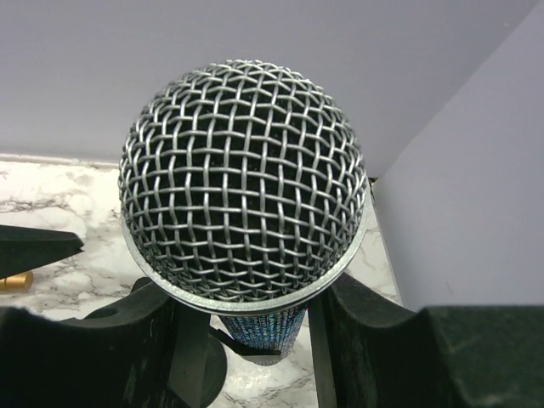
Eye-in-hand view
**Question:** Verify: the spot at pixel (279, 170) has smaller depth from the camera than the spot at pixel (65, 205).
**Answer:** yes

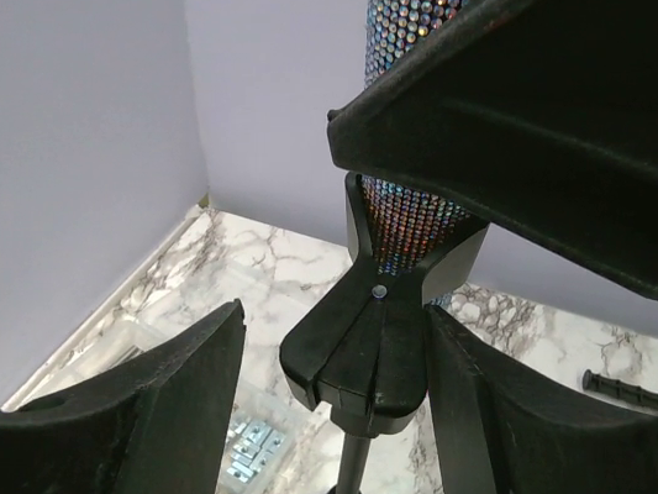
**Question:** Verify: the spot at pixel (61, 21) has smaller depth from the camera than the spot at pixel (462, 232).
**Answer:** no

